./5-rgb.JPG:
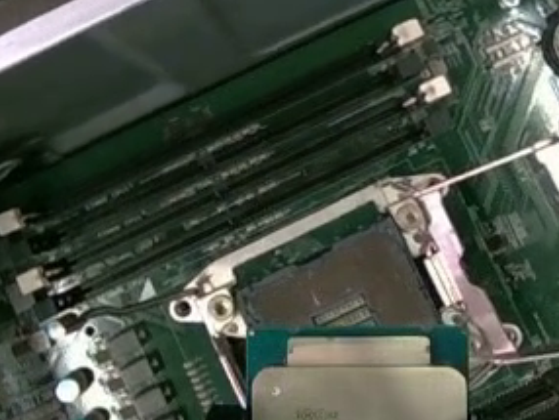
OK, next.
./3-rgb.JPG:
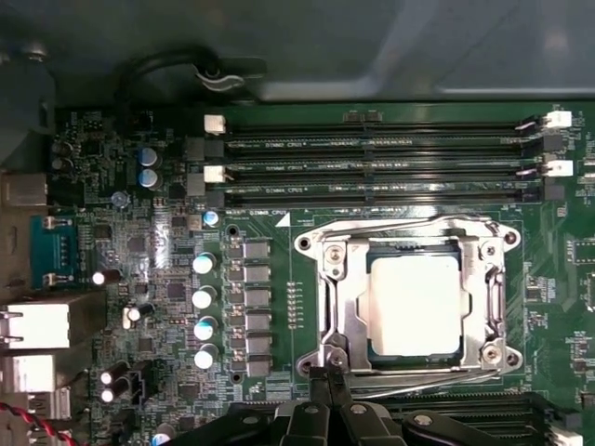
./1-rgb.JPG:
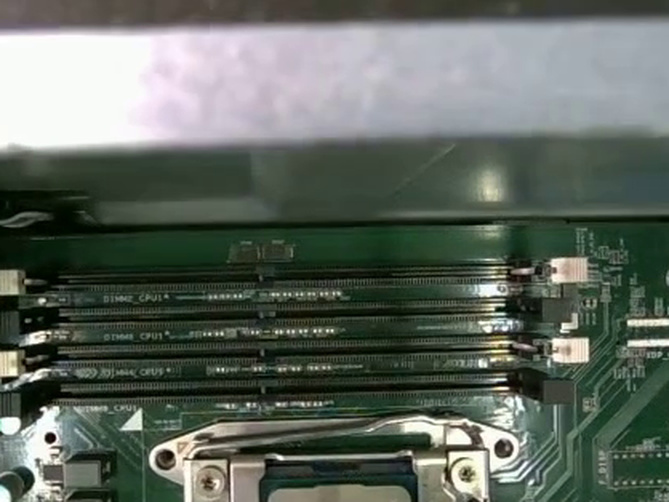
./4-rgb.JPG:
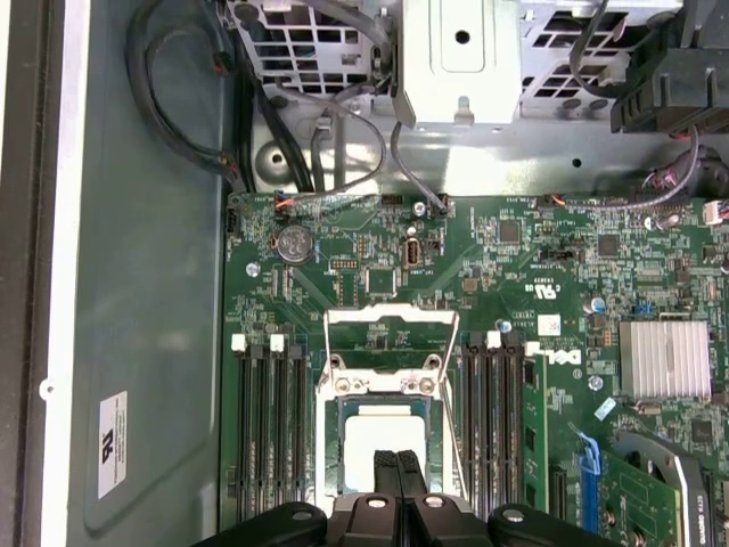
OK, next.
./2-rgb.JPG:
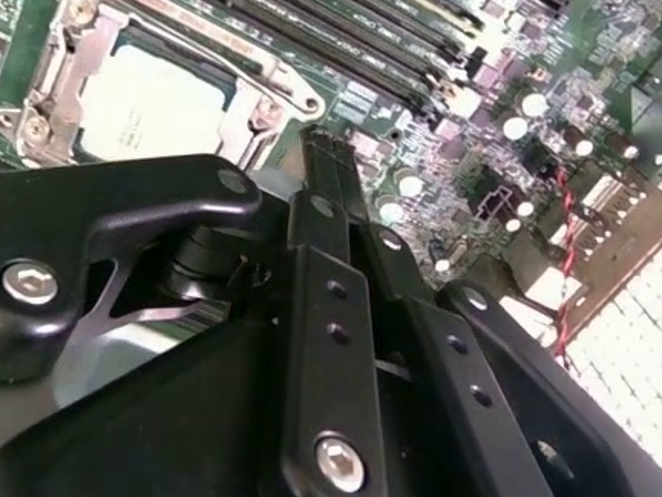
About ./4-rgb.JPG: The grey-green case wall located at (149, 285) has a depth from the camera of 17.1 centimeters.
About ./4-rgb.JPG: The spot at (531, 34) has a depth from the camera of 20.8 centimeters.
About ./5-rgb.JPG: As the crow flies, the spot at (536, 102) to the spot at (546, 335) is 7.8 centimeters.
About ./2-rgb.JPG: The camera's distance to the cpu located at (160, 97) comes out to 19.5 centimeters.
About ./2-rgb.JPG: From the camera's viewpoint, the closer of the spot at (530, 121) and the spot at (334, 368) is the spot at (334, 368).
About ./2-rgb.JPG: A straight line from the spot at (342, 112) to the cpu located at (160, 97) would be 6.3 centimeters long.
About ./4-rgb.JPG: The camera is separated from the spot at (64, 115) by 10.9 centimeters.
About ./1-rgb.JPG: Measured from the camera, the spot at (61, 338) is 16.6 centimeters away.
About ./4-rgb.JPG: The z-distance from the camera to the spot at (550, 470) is 24.7 centimeters.
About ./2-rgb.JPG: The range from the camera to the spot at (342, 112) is 21.1 centimeters.
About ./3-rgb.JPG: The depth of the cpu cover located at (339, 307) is 16.0 centimeters.
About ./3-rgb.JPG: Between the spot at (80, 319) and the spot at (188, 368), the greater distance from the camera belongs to the spot at (188, 368).
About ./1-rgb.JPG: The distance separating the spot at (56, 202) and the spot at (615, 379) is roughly 15.8 centimeters.
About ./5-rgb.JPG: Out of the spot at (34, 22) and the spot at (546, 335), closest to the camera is the spot at (34, 22).
